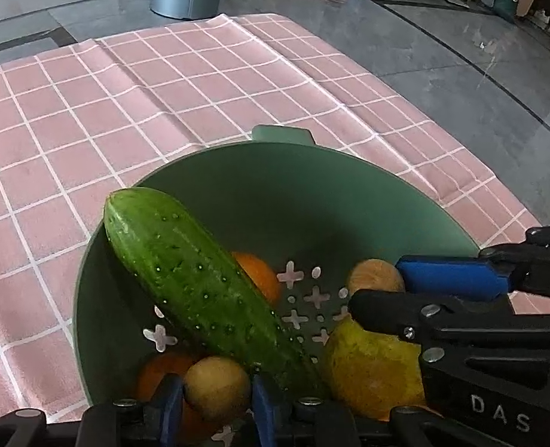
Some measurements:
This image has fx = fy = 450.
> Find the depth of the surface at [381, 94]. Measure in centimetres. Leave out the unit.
47.6
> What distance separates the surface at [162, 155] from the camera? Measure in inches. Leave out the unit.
12.7
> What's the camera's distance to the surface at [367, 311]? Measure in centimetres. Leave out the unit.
17.4
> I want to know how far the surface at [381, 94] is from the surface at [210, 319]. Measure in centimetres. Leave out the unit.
38.7
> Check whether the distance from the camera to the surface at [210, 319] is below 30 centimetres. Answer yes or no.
Yes.
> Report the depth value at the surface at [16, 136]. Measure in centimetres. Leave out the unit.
30.2
